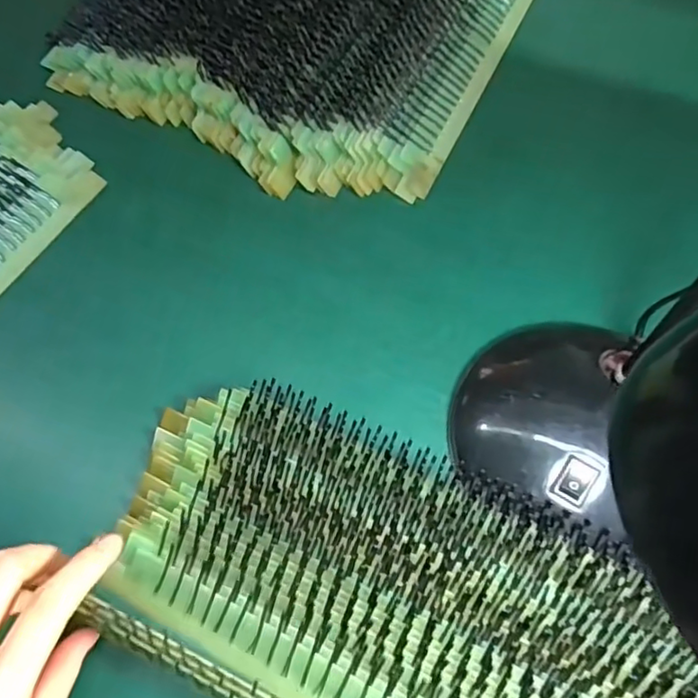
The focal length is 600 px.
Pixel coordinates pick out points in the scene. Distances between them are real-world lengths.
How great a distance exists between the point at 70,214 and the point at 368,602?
31.2 centimetres

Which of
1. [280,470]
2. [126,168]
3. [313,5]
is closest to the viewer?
[280,470]

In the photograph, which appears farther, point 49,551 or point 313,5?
point 313,5

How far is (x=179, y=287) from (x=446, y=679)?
0.869ft

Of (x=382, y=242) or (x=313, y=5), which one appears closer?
(x=382, y=242)

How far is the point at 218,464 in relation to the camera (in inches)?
11.53

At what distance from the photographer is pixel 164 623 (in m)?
0.277

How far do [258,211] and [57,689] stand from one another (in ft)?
0.973

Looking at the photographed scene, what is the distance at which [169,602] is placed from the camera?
0.280 meters

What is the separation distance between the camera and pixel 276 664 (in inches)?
10.65

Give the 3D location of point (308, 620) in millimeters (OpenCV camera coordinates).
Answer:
(-19, 121, 269)

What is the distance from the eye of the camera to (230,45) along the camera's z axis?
1.417 ft

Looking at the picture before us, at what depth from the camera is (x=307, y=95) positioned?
0.419 metres

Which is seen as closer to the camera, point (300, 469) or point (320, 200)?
point (300, 469)

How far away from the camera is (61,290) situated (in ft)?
1.236

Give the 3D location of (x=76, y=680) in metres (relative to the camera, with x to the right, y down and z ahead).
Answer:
(-0.124, 0.150, 0.261)

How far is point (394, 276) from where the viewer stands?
0.385 m

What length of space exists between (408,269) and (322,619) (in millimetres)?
212

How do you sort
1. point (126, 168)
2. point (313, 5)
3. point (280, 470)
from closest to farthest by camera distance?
point (280, 470)
point (126, 168)
point (313, 5)

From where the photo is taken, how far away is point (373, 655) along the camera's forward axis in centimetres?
26.4

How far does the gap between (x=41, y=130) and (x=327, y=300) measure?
0.839 ft

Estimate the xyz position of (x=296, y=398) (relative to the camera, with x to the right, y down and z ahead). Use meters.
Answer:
(-0.028, 0.025, 0.311)

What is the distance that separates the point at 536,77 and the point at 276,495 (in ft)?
1.151
